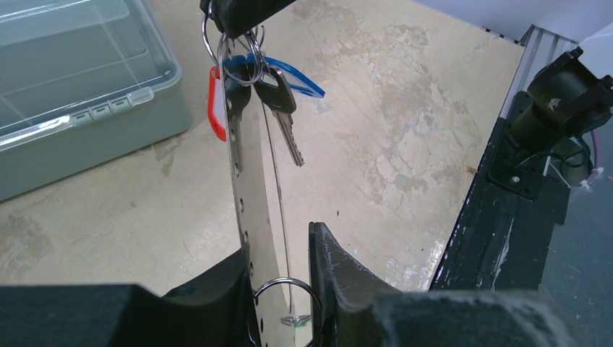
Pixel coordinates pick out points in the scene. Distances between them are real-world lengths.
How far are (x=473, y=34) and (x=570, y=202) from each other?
362 mm

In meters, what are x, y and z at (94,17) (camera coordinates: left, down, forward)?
(0.194, -0.142, 0.275)

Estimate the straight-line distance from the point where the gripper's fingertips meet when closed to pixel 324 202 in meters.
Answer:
0.27

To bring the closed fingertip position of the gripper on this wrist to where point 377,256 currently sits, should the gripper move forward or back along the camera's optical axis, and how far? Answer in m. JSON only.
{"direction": "forward", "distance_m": 0.239}

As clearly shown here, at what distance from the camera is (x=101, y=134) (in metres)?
0.36

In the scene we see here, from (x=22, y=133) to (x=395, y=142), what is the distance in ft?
1.47

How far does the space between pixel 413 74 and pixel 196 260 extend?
454mm

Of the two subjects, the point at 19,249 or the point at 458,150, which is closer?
the point at 19,249

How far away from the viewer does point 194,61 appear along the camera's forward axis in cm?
52.4

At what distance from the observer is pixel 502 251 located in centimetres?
39.2

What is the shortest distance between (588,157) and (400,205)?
306 mm

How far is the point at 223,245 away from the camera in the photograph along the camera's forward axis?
38.2cm

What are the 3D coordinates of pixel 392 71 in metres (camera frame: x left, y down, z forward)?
(-0.141, -0.182, 0.540)

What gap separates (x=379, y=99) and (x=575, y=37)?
42.7cm

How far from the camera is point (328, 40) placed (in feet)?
1.86

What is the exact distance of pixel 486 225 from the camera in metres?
0.41

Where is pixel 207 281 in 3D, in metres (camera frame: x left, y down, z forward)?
(0.026, 0.027, 0.078)

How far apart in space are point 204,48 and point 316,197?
33.9 centimetres

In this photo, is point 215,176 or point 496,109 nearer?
point 215,176

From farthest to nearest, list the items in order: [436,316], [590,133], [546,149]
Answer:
[590,133] → [546,149] → [436,316]

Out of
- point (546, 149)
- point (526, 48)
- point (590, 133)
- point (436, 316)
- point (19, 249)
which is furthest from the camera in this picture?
point (526, 48)

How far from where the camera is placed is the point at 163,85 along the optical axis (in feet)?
1.15

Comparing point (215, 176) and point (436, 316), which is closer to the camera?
point (436, 316)

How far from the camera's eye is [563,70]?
13.76 inches

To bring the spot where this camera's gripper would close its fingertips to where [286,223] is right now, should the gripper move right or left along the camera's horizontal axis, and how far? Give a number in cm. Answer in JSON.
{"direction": "left", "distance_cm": 2.4}

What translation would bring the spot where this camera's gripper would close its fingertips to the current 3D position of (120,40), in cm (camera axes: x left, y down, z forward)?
(17.7, -15.6, 14.9)

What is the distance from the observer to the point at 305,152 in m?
0.45
